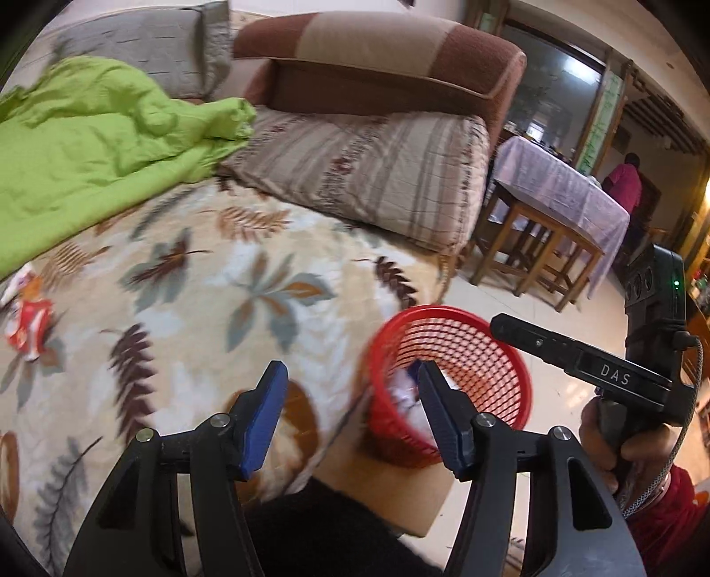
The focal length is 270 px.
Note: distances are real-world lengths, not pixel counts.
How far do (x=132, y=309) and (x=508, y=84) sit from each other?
0.81 metres

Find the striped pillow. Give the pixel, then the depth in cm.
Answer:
[377, 178], 48.1 cm

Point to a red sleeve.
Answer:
(666, 524)

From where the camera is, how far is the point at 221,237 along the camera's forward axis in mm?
400

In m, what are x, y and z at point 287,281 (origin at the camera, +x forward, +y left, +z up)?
(0.356, 0.088, 0.019)

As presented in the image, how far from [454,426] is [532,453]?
2.9 centimetres

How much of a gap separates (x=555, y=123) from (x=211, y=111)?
3.47m

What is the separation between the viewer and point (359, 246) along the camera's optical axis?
0.45m

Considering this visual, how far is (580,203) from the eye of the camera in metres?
1.17

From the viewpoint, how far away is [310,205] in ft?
1.71

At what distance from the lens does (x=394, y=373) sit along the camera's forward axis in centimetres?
37.6

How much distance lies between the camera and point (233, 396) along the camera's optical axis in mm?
226

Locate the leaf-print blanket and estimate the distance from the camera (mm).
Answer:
[187,284], 313 mm

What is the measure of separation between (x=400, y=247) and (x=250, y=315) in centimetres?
29.4

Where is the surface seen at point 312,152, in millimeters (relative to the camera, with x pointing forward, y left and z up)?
(551, 93, 324)

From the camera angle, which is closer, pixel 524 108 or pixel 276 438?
pixel 276 438

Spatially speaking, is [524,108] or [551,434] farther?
[524,108]

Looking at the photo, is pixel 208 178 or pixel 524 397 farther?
pixel 208 178

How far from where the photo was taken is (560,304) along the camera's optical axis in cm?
129.5

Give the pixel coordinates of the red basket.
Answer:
(448, 377)

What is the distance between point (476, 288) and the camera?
48.66 inches
